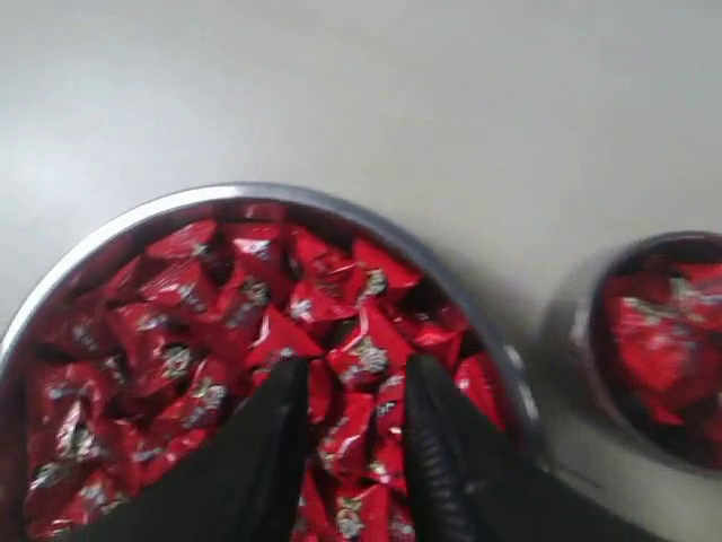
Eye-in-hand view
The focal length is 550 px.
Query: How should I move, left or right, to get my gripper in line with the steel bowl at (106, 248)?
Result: left
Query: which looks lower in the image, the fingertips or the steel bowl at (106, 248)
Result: the fingertips
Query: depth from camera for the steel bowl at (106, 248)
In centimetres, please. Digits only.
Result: 24.5
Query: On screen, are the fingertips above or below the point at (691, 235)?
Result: below
